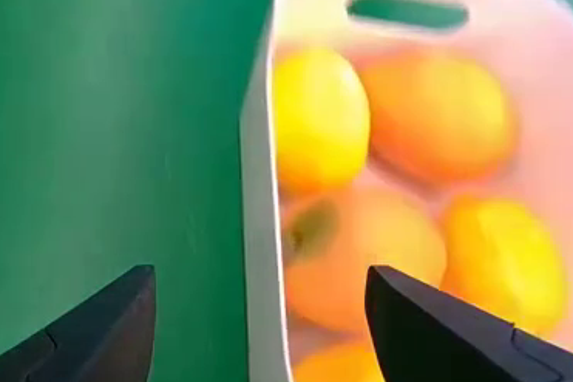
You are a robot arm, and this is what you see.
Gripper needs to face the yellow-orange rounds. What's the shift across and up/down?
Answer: Right by 7.0 centimeters / up by 1.8 centimeters.
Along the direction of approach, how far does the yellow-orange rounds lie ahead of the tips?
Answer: Approx. 12.4 centimeters.
